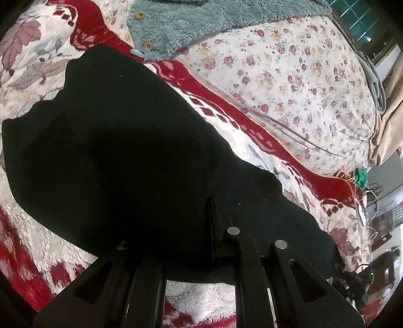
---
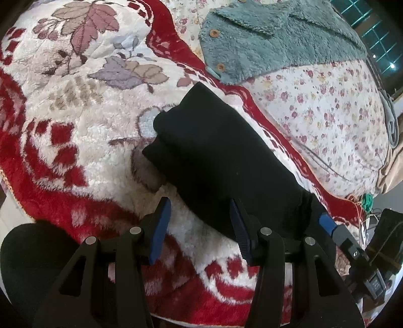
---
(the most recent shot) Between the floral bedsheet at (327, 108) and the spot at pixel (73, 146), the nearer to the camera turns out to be the spot at pixel (73, 146).
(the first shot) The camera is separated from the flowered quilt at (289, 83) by 35.2 cm.
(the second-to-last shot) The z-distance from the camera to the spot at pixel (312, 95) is 37.2 cm.
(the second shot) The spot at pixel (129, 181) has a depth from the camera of 12.6 cm.
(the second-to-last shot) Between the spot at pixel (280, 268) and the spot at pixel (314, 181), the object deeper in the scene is the spot at pixel (314, 181).
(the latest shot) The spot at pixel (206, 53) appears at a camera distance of 36.5 cm.
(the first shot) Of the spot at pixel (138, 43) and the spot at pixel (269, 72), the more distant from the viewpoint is the spot at pixel (269, 72).
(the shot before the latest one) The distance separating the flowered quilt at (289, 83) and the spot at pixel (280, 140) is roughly 18.0 cm.
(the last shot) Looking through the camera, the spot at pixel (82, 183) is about 10.3 cm away.
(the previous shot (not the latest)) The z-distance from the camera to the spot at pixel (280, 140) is 42.9 cm.
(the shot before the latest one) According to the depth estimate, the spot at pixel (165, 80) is 24.6 cm from the camera.
